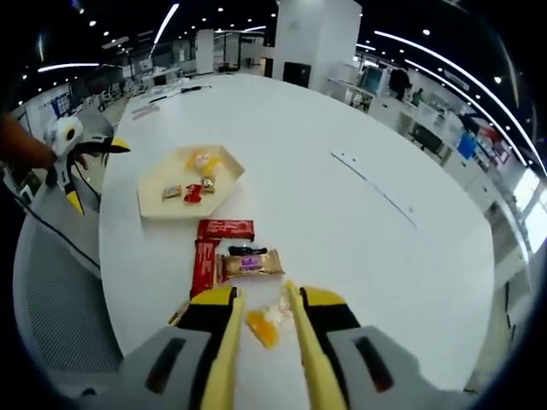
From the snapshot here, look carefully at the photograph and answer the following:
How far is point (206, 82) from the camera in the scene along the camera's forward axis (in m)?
1.088

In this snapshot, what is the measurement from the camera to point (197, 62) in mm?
3923

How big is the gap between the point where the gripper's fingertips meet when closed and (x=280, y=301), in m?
0.098

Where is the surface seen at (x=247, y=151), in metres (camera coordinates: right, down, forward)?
(-0.054, -0.139, 0.417)

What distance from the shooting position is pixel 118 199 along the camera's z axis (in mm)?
290

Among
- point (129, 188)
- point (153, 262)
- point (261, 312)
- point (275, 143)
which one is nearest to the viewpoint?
point (261, 312)

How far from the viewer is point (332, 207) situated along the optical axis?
0.319m

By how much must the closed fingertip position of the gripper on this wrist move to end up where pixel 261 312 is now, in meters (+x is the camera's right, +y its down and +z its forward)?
(-0.022, 0.068, 0.061)

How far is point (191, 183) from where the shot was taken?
324 millimetres

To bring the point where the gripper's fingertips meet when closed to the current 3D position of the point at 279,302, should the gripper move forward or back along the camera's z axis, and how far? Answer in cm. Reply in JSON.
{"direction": "forward", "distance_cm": 7.5}

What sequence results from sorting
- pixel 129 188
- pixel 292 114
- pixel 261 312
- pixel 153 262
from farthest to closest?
1. pixel 292 114
2. pixel 129 188
3. pixel 153 262
4. pixel 261 312

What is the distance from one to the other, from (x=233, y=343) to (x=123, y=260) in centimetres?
27.4

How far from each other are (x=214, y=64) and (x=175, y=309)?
6795 mm

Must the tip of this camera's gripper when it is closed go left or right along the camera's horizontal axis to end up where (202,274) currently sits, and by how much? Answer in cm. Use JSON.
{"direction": "left", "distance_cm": 9.8}

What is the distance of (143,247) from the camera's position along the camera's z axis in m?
0.232

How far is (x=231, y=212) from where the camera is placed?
29.4 cm

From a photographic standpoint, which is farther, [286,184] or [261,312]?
[286,184]

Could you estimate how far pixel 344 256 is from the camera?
25.4 cm

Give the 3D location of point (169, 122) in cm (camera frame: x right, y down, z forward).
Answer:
(-37.5, -32.5, 54.1)

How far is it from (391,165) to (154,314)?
66.3cm

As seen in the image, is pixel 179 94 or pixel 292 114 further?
pixel 179 94

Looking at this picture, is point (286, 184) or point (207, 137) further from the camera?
point (207, 137)

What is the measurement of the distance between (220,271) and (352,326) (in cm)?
18.7

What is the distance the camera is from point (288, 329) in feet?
0.599

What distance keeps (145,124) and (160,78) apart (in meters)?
4.935

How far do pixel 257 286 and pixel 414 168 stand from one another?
64.2cm

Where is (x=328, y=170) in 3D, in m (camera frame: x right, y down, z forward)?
(0.136, -0.090, 0.394)
